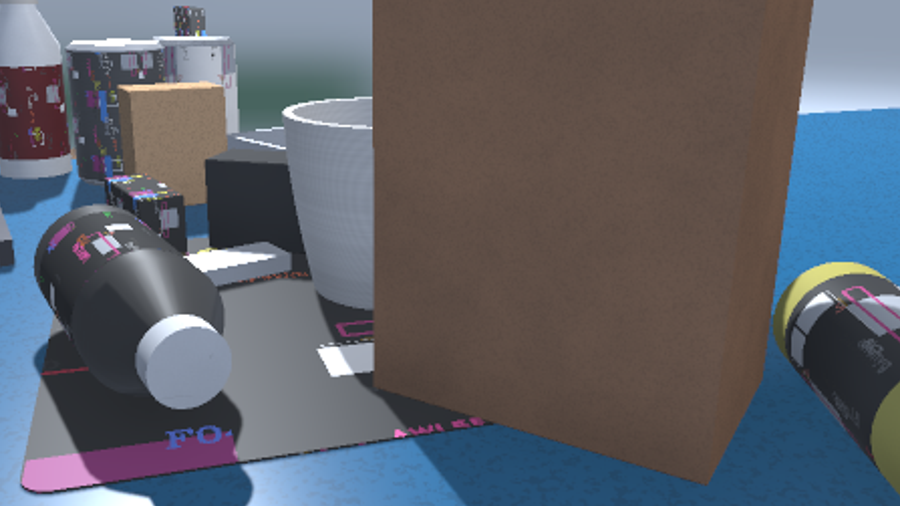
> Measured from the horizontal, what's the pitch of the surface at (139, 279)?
32°
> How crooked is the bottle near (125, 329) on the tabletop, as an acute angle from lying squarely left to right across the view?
55°
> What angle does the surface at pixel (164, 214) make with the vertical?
0°
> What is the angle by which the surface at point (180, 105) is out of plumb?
0°
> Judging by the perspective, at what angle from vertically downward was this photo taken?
73°
